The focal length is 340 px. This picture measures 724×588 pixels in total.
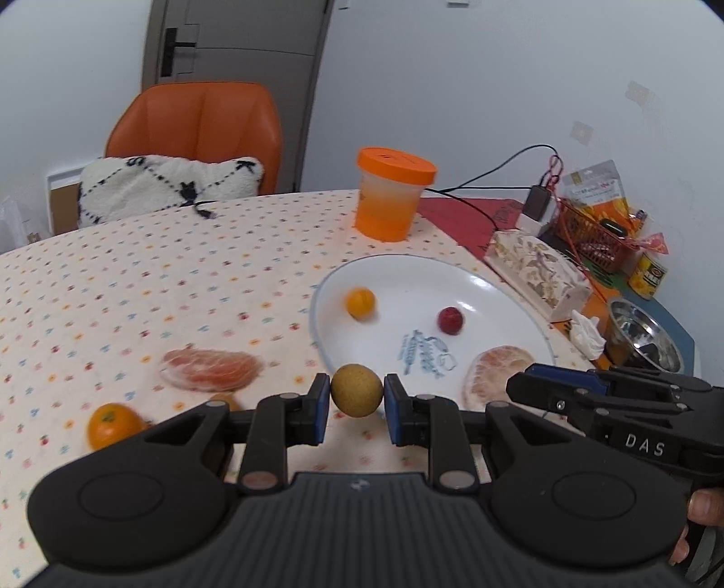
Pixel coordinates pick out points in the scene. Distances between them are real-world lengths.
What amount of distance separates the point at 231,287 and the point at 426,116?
1.035m

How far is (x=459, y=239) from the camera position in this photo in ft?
1.606

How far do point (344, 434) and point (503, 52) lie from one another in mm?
1061

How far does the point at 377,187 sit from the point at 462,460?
1.220 ft

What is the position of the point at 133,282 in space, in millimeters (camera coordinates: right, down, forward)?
(-223, -19, 278)

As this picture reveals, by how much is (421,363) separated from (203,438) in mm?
215

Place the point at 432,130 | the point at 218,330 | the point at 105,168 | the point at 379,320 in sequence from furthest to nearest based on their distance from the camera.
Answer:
the point at 432,130 > the point at 105,168 > the point at 379,320 > the point at 218,330

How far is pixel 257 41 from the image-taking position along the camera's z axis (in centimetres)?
118.3

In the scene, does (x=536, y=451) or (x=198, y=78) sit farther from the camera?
(x=198, y=78)

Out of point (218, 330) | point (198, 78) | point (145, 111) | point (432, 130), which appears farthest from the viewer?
point (198, 78)

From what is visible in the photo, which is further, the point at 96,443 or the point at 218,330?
the point at 218,330

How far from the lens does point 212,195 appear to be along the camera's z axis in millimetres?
689

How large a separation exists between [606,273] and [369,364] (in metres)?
0.626

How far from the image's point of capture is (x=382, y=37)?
1063mm

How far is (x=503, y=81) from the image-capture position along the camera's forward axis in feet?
2.501

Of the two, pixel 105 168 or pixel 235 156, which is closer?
pixel 105 168

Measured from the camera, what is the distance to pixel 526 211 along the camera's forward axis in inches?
23.97

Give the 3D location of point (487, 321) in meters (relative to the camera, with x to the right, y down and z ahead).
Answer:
(0.125, 0.020, 0.312)

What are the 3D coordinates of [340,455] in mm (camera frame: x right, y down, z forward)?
(-12, 97, 197)

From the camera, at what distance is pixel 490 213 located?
654 millimetres

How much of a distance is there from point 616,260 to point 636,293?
0.095 m

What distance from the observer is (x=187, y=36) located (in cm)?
98.0

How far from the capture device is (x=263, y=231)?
1.309 feet
